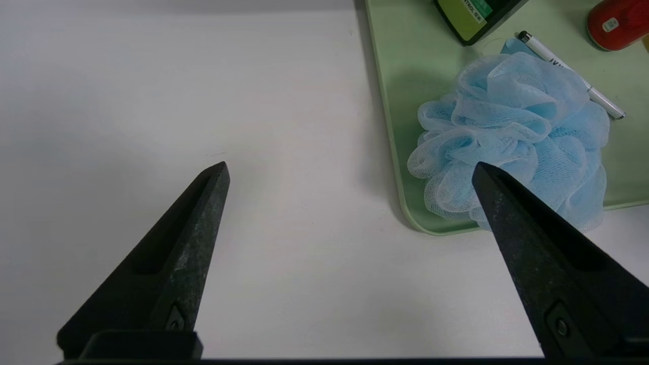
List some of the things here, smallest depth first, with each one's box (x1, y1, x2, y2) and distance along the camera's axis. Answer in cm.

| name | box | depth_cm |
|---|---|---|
| blue mesh bath sponge | [407, 52, 609, 231] | 20.0 |
| green tray | [367, 0, 649, 235] | 31.8 |
| white marker pen | [517, 31, 626, 119] | 33.5 |

